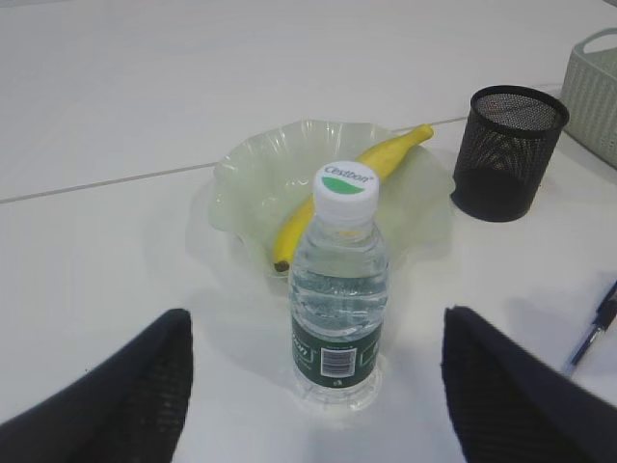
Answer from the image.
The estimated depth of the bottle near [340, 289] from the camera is 25 centimeters.
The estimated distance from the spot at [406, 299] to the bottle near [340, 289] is 16 centimeters.
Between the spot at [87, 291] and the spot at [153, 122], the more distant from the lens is the spot at [153, 122].
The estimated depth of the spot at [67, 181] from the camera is 51 centimeters.
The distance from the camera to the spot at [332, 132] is 49 centimeters.
